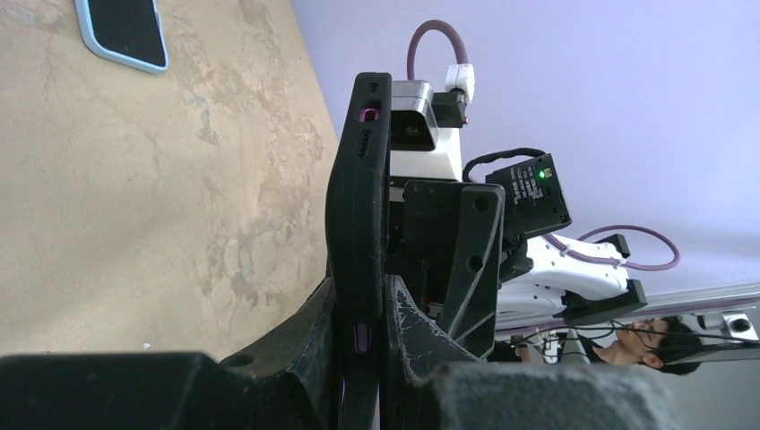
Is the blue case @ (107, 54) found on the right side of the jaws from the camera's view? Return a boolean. False
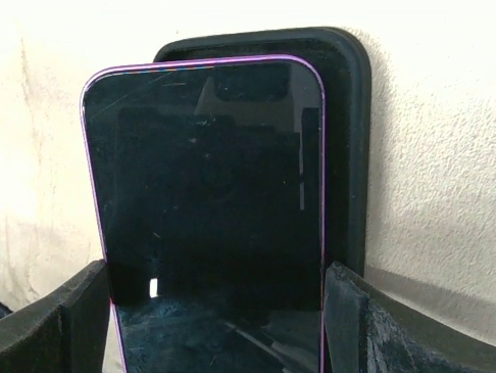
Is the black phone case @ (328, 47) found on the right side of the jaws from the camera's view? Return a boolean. True
